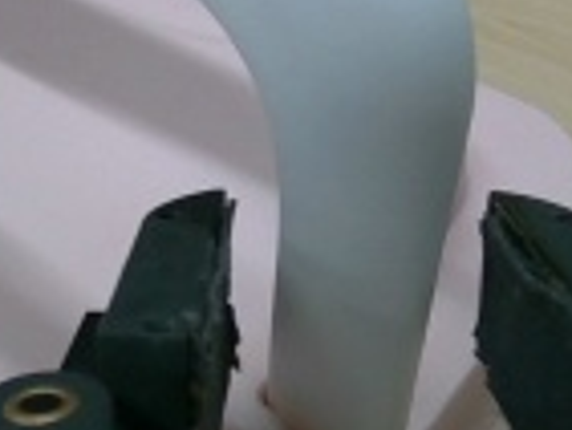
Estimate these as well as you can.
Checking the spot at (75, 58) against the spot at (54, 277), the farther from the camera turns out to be the spot at (75, 58).
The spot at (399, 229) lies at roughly 7.7 cm from the camera.
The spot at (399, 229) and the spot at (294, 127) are 1.3 cm apart.
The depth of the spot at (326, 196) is 7.6 cm.
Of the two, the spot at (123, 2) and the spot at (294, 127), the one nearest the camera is the spot at (294, 127).
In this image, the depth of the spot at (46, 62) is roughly 18.0 cm.
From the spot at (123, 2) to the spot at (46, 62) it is 2.3 cm.
